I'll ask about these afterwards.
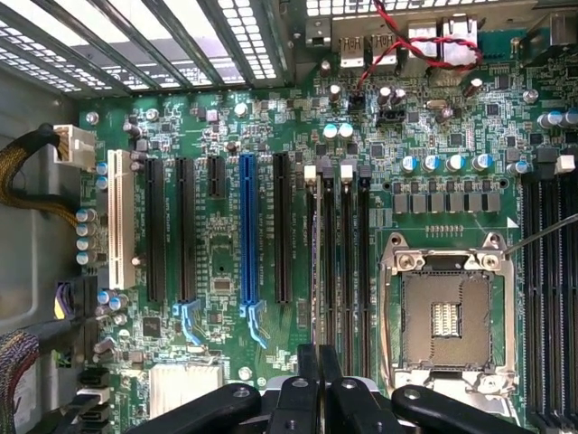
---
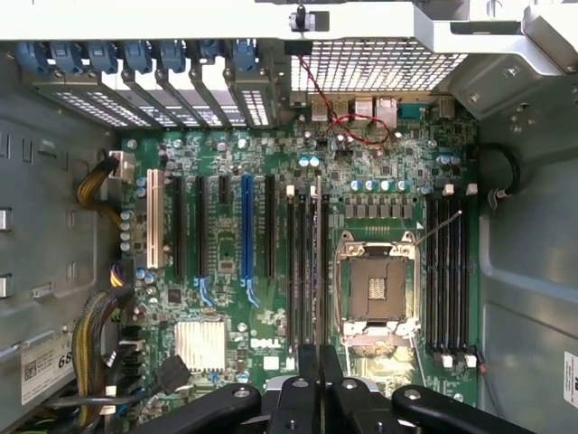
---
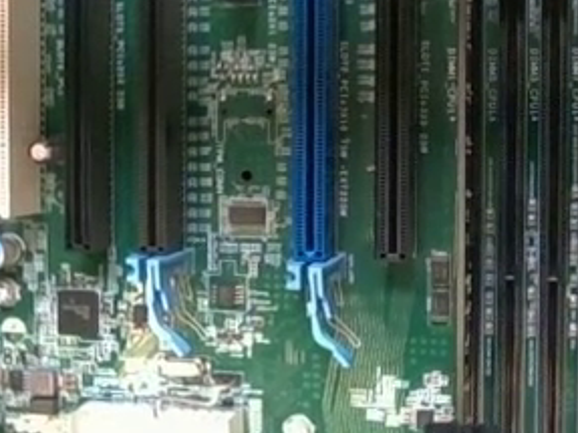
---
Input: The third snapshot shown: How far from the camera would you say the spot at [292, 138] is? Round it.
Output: 20 centimetres
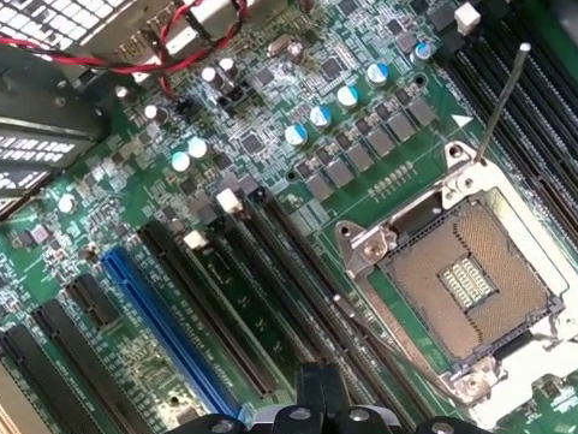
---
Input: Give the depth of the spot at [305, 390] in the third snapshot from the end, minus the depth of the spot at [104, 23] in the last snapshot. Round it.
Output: -7 centimetres
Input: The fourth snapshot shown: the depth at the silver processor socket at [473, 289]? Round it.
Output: 20 centimetres
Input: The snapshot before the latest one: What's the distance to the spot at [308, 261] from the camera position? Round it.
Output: 20 centimetres
